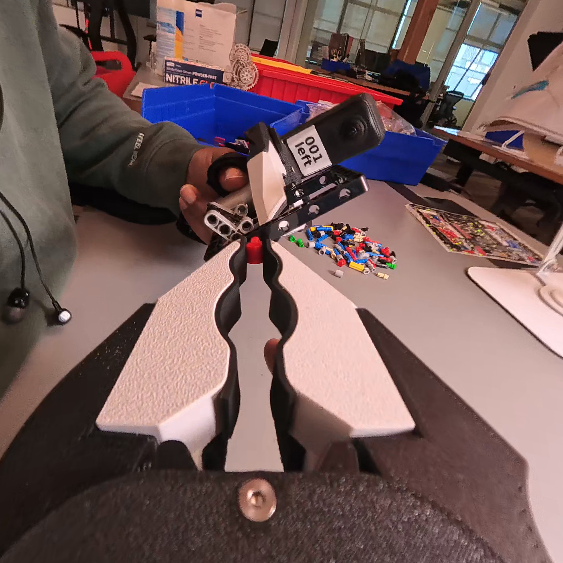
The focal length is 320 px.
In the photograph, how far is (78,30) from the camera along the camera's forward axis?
335.5 centimetres

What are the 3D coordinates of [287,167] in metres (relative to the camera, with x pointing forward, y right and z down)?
(0.265, 0.004, -0.095)

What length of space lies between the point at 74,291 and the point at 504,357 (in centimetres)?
39.2

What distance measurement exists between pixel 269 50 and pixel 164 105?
15.391 ft

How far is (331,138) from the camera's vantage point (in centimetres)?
28.6

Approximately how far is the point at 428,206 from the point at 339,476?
69.0cm

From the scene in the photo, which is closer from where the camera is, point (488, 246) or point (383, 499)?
point (383, 499)

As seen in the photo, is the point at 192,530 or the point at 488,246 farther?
the point at 488,246

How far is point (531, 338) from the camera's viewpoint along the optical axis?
0.363 meters

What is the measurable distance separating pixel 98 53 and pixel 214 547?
1.433 metres

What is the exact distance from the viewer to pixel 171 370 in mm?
74

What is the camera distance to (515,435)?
0.833 ft

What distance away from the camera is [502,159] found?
1794 millimetres

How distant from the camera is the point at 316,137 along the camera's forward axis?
0.290m

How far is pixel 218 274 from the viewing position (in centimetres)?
10.8

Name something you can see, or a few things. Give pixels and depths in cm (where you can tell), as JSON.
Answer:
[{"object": "printed instruction sheet", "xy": [470, 234], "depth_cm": 58.3}, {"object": "black assembly", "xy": [324, 194], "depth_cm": 16.1}, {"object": "grey table", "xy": [437, 367]}, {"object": "small red pin", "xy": [253, 249], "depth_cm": 14.3}]

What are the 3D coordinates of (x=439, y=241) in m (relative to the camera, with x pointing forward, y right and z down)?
(0.521, 0.243, -0.065)
